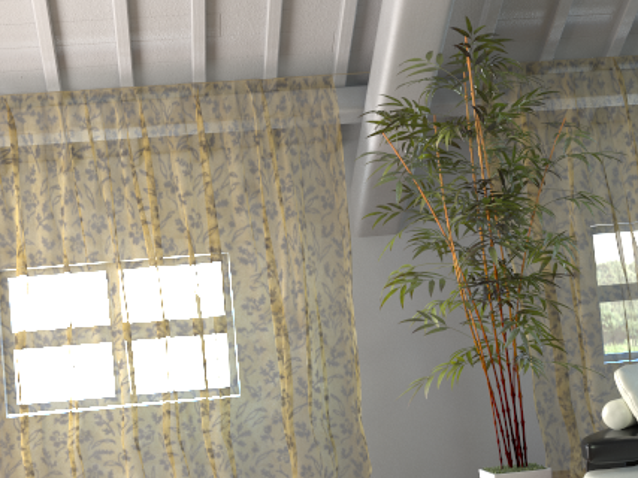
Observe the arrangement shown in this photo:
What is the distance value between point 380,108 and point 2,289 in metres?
8.36

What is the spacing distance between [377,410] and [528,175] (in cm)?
266

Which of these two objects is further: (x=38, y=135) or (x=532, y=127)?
(x=38, y=135)

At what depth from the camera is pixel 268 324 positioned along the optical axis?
46.8 feet

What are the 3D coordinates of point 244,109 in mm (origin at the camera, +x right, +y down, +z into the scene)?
(-816, -1410, 14479)

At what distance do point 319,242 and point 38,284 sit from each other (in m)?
3.54

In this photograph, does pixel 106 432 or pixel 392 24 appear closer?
pixel 392 24

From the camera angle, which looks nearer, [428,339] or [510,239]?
[510,239]

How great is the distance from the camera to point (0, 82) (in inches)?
306

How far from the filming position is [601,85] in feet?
43.3

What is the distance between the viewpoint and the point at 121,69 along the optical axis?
7.71 metres

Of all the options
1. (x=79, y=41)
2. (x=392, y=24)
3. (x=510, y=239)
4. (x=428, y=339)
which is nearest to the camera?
(x=510, y=239)

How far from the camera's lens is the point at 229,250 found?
1458cm

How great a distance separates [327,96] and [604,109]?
2.89 meters

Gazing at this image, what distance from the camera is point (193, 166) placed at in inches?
586

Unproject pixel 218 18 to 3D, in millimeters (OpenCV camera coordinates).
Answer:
(-569, -1252, 7544)

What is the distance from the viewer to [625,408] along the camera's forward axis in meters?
5.60

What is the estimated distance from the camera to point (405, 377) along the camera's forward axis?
28.5ft

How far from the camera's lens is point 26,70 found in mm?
7714

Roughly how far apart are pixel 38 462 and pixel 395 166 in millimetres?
8345

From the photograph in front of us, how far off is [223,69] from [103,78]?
0.71 meters

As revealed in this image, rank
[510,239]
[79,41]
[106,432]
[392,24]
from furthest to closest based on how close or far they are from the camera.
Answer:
[106,432] → [79,41] → [392,24] → [510,239]

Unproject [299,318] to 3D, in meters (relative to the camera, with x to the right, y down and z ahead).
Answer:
(-0.20, 0.83, 13.80)
